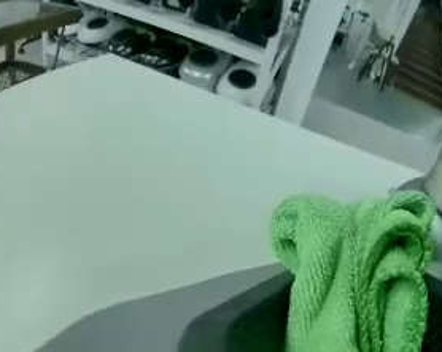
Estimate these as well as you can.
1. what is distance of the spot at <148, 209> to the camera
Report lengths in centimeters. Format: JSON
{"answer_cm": 21.4}
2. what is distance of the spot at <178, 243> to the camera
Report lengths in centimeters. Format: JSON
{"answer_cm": 19.5}
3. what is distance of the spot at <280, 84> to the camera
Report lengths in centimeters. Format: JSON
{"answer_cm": 169.1}
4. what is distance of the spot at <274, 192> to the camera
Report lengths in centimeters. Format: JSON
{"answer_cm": 23.9}
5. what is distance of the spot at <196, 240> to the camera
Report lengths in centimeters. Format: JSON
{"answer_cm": 19.9}
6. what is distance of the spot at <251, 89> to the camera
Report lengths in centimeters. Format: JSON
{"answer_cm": 140.7}
